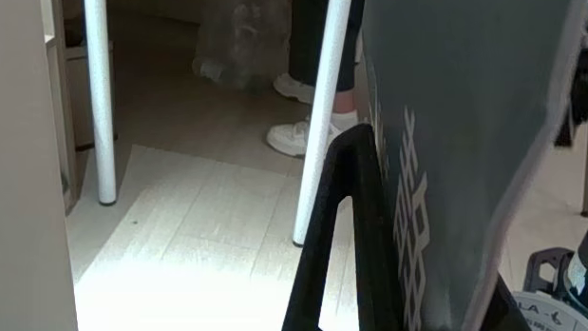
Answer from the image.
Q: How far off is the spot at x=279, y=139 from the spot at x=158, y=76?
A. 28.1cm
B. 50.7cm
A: B. 50.7cm
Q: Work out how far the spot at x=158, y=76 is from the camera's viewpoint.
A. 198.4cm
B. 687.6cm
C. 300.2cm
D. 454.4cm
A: A. 198.4cm
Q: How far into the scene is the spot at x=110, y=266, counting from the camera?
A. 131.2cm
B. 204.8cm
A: A. 131.2cm
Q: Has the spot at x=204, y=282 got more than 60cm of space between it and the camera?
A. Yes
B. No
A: A. Yes
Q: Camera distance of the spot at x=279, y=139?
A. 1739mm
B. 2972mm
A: A. 1739mm
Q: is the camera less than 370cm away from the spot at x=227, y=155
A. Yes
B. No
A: A. Yes
